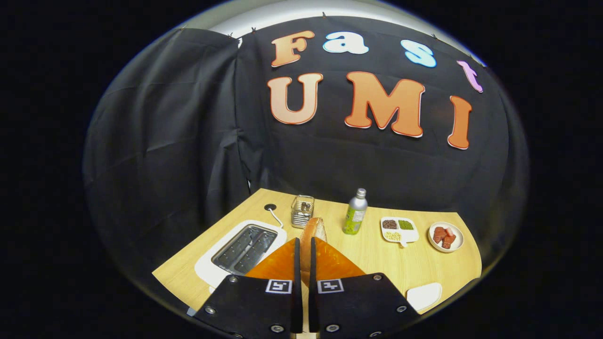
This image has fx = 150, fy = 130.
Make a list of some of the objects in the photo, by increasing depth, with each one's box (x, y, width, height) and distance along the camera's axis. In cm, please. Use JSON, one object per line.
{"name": "white divided plate", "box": [380, 217, 39, 30], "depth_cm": 43.6}
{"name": "green spray bottle", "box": [343, 188, 25, 46], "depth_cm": 44.0}
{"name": "orange letter", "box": [345, 72, 80, 65], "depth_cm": 47.7}
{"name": "metal wire basket", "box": [291, 195, 24, 33], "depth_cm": 51.9}
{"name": "orange letter", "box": [268, 73, 55, 51], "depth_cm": 76.0}

